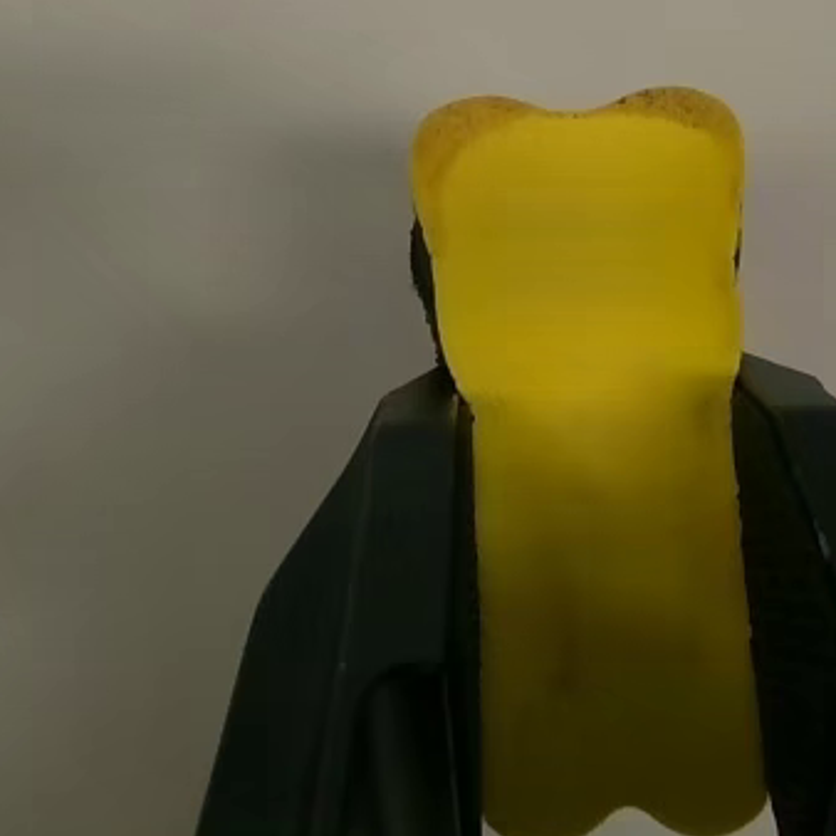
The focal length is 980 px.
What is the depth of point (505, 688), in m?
0.08
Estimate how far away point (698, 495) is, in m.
0.08
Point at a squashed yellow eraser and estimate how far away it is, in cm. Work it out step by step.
Position in the image: (594, 483)
Edges: (575, 112), (609, 811)
Span in pixels = √((609 - 575)² + (811 - 112)²) = 700 px
Actual span ≈ 6.0 cm
Distance from the camera = focal length · actual span / span in pixels = 980 · 6.0 / 700 = 8.4 cm
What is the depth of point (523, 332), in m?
0.09
